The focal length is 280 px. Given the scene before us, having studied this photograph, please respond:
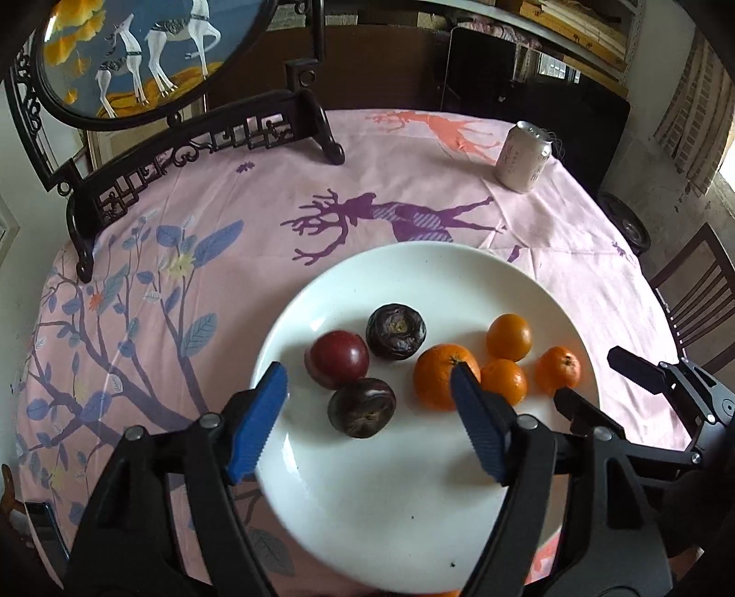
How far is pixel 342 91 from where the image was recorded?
31.50 inches

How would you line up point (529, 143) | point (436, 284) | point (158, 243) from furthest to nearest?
point (529, 143), point (158, 243), point (436, 284)

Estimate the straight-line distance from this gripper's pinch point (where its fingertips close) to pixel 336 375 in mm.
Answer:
37

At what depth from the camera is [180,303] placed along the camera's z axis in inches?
8.44

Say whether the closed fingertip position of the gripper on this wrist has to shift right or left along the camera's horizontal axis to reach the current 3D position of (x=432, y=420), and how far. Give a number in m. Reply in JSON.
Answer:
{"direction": "right", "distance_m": 0.045}

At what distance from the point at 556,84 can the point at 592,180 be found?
0.87 m

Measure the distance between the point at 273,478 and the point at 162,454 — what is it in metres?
0.09

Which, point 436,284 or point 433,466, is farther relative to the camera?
point 436,284

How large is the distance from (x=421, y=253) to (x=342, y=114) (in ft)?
1.19

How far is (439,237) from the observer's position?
0.27 m

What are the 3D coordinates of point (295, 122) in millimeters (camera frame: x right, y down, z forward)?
(-101, -235, 333)

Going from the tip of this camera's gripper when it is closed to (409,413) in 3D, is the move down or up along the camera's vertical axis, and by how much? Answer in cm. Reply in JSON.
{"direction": "down", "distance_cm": 4.8}

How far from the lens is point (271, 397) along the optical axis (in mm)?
101

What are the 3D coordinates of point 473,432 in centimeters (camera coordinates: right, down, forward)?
(4.0, 5.3, 9.2)

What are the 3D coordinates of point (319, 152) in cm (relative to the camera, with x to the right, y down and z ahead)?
(-6.6, -19.2, 35.2)

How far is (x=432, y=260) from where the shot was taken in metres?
0.22

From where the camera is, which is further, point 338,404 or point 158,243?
point 158,243

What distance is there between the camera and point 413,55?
2.295 ft

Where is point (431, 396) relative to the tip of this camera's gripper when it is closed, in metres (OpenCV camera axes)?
(0.039, 0.029, 0.031)

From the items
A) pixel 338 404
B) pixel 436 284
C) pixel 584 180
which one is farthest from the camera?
pixel 584 180

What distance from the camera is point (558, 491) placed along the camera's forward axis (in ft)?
0.42

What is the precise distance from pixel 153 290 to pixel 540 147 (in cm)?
47.0

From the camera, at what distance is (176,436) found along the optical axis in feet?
0.23

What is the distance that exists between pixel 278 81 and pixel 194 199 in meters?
0.76

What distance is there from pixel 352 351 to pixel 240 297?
116 millimetres

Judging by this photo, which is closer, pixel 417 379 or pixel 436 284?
pixel 417 379

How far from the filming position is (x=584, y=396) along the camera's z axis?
6.51 inches
